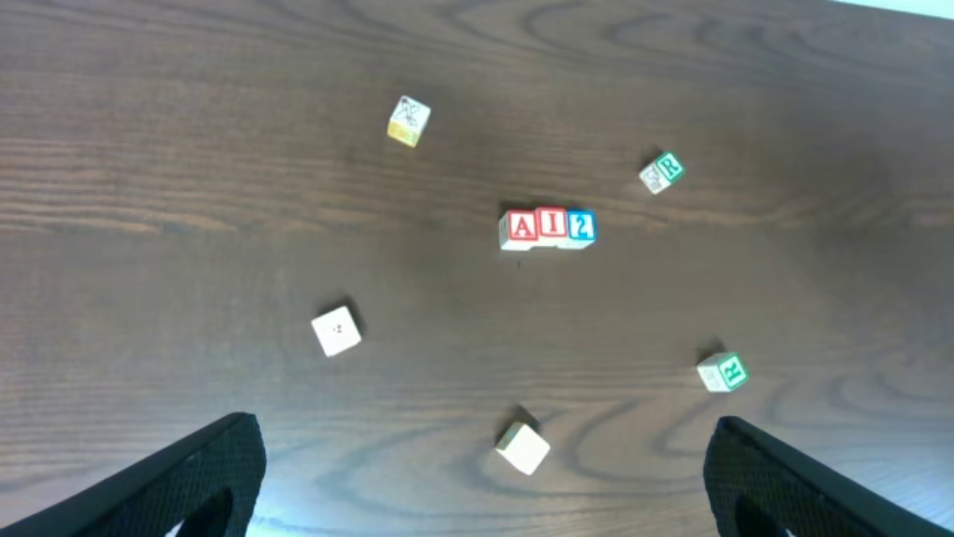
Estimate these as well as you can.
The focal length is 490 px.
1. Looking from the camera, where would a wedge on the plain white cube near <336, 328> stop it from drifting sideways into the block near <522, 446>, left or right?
right
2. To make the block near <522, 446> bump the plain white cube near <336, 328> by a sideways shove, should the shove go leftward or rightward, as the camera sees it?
leftward
